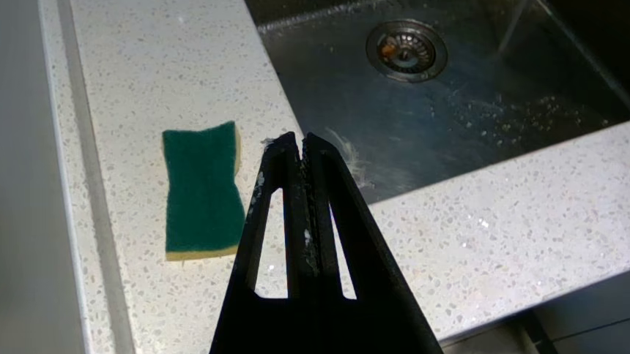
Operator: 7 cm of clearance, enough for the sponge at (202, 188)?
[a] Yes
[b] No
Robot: [a] Yes
